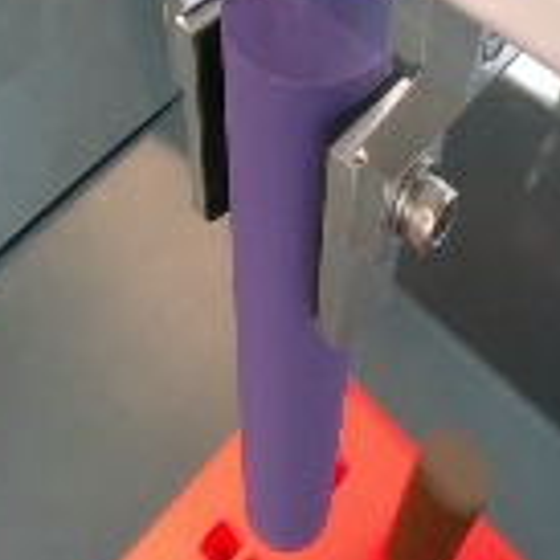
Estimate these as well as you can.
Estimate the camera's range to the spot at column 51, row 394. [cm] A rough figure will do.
roughly 46 cm
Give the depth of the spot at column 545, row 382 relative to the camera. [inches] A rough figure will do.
roughly 18 in
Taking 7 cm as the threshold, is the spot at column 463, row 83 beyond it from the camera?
yes
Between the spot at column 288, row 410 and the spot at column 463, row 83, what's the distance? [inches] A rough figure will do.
roughly 4 in
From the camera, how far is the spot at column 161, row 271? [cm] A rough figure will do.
roughly 52 cm
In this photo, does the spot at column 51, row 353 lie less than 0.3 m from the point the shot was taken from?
no
